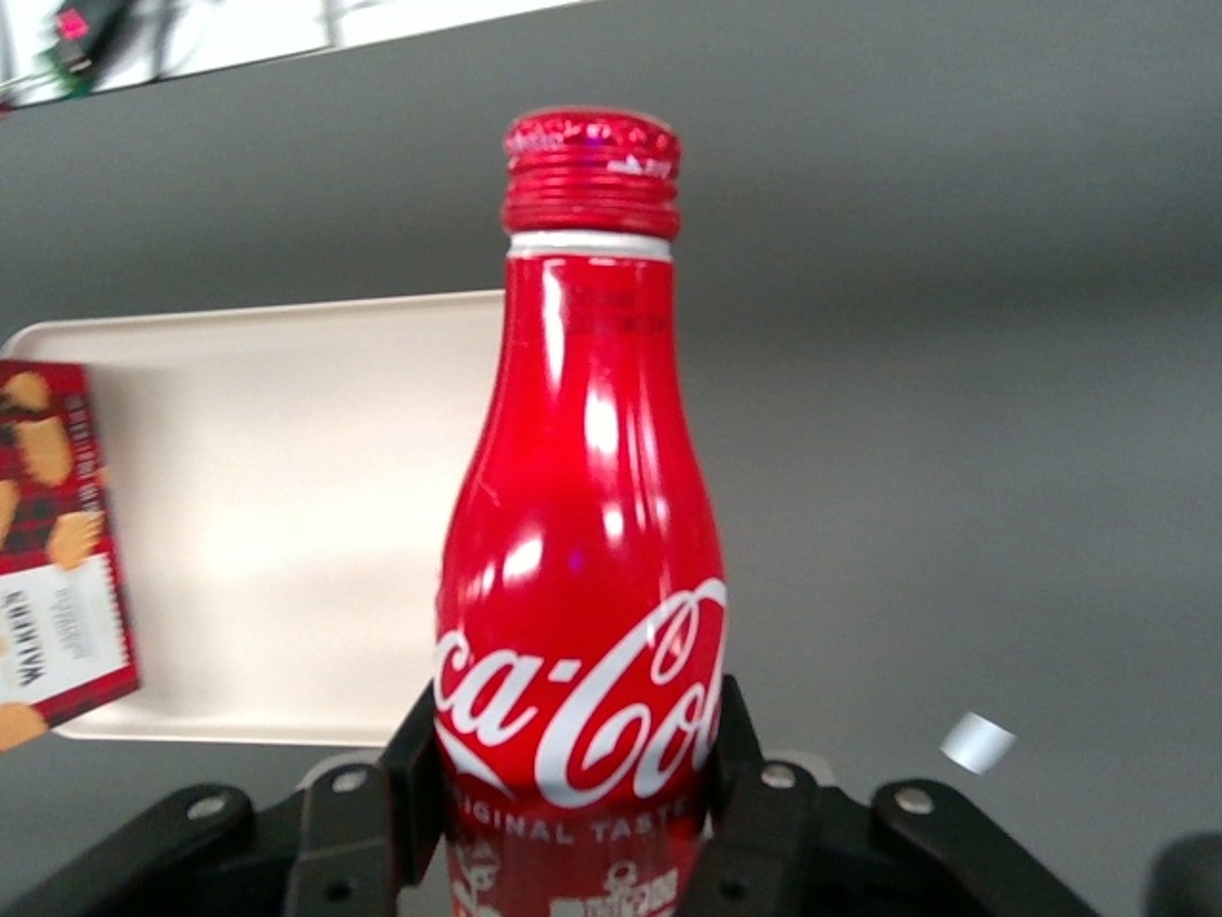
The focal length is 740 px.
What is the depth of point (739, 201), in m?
0.41
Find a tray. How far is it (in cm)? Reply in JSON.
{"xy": [287, 516], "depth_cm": 44.7}
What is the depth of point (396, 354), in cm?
43.5
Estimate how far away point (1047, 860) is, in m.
0.39
